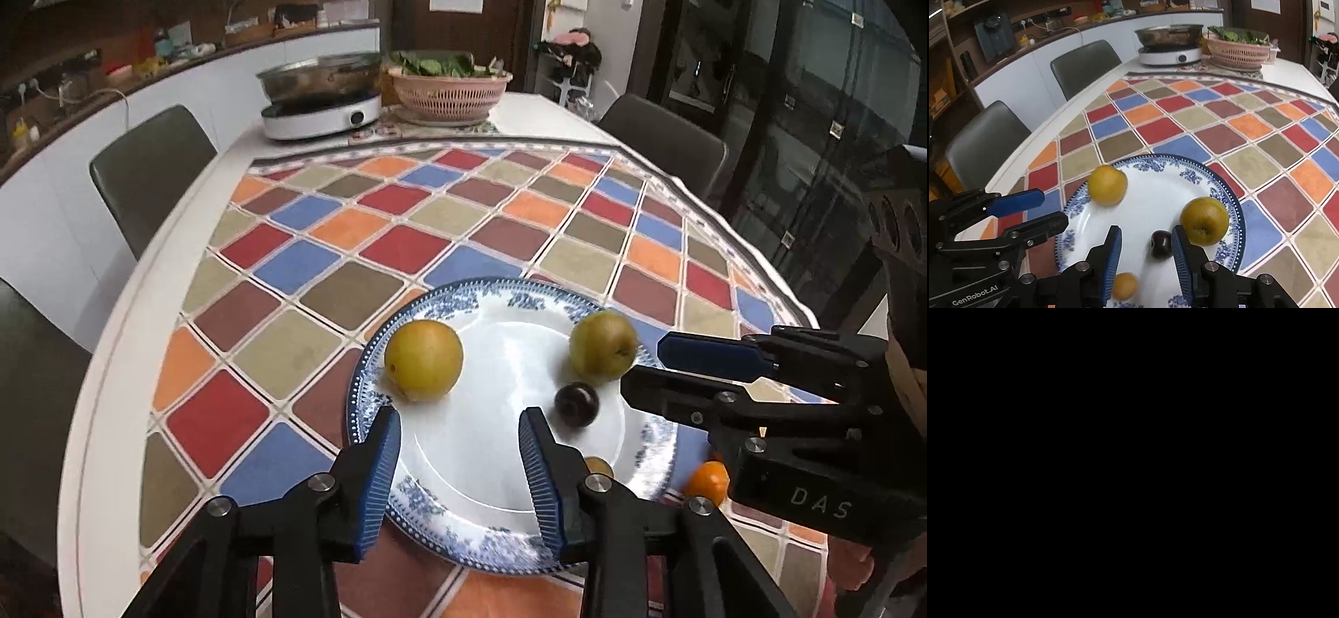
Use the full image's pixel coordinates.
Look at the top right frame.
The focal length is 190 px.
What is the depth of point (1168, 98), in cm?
40.3
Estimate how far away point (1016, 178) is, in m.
0.32
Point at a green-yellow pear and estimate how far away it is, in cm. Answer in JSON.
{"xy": [1203, 216], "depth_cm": 15.8}
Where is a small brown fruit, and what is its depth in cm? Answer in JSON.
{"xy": [1124, 285], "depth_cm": 15.1}
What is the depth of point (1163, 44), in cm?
52.1
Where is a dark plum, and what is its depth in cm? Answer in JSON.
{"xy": [1161, 244], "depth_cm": 16.9}
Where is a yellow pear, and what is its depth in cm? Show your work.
Position in the image: (1107, 185)
Edges: (1088, 177), (1125, 195)
Size in pixels = √((1125 - 1088)² + (195 - 177)²) = 41 px
Physical size ≈ 4.7 cm
Distance from the camera = focal length · physical size / size in pixels = 190 · 4.7 / 41 = 21.8 cm
